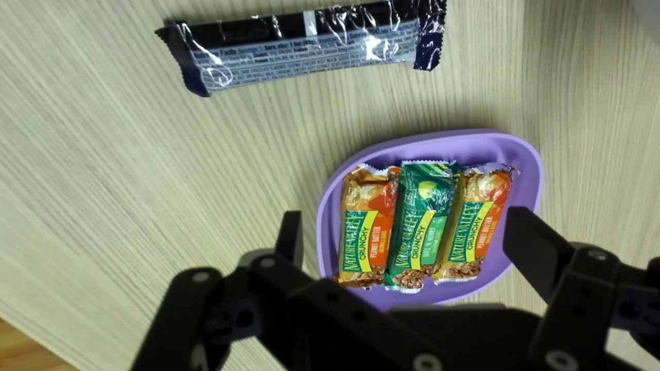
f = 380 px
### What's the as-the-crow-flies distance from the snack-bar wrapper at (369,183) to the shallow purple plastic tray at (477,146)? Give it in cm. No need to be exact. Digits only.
9

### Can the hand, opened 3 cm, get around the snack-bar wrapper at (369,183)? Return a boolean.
false

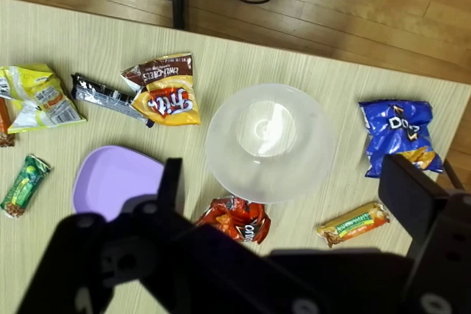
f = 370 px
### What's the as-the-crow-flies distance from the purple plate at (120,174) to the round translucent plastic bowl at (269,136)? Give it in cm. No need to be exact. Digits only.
29

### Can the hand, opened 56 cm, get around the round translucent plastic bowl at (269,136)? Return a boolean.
true

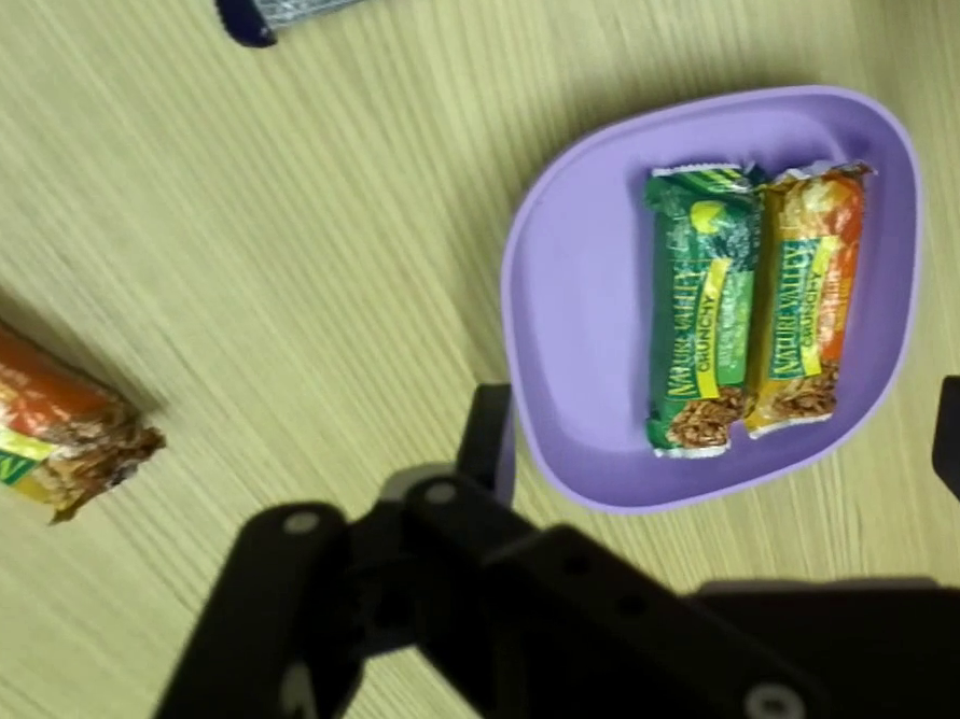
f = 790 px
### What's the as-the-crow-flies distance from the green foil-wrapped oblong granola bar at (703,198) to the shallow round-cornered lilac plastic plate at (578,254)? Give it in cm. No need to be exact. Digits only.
6

